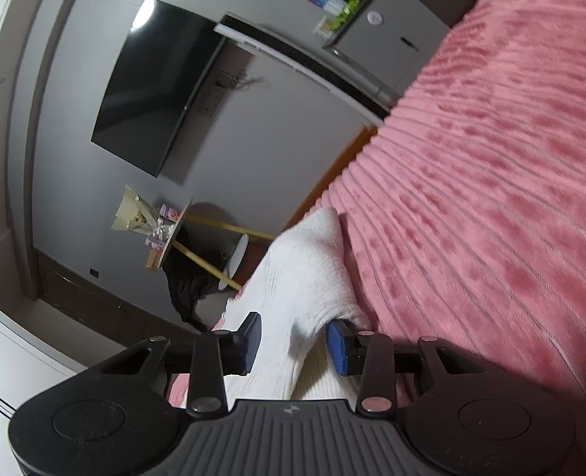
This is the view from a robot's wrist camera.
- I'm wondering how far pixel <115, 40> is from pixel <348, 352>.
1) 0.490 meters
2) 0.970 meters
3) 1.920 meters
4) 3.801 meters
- 3
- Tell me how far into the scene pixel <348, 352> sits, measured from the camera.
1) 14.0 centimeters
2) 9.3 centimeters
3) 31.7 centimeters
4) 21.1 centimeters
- 2
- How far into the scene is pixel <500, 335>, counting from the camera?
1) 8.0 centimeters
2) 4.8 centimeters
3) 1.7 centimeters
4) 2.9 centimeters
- 1
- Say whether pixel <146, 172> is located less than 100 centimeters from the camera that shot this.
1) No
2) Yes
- 1
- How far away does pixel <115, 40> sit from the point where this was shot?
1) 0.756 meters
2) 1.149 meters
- 2
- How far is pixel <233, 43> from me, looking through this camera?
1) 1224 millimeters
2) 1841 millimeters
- 1
